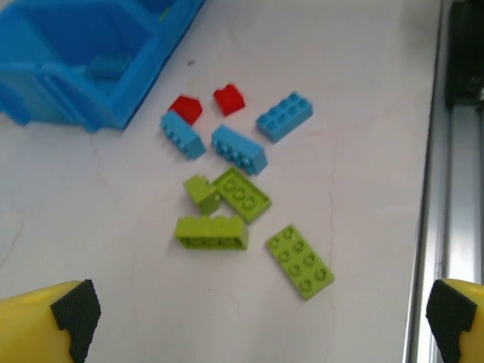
(1) Cutting away the image from the bottom up, is the lime green bar @ <310, 275> gone before the small cube @ <229, 97>?
Solution: yes
(2) Which of the small cube @ <229, 97> or the lime green bar @ <310, 275> would come nearer the other if slid leftward in the camera's view?
Solution: the lime green bar
(3) With one ping from a sonar on the camera, would it pick up the echo off the lime green bar @ <310, 275> before the one off the small cube @ <229, 97>?
Solution: yes
